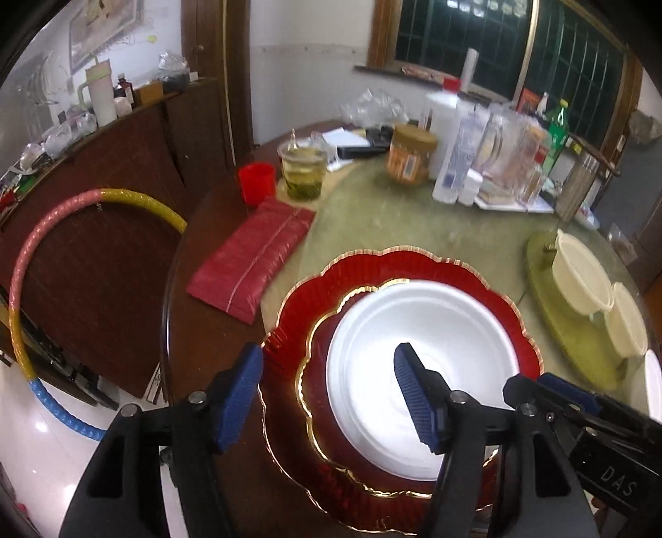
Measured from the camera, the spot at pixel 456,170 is 30 centimetres away.
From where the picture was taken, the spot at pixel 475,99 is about 102 centimetres away.
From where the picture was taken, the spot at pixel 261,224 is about 30 centimetres away.
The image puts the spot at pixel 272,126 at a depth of 152 centimetres.
